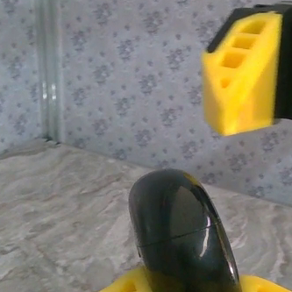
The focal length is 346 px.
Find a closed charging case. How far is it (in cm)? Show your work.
Position in the image: (182, 256)
Edge pixels: (149, 273), (230, 247)
Size in pixels = sqrt((230 - 149)^2 + (273 - 247)^2) = 85 px
Real size: about 1.9 cm
Distance from the camera = focal length * real size / size in pixels = 346 * 1.9 / 85 = 7.7 cm
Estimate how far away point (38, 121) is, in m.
0.845
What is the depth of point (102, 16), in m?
0.737
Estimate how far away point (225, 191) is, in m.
0.717
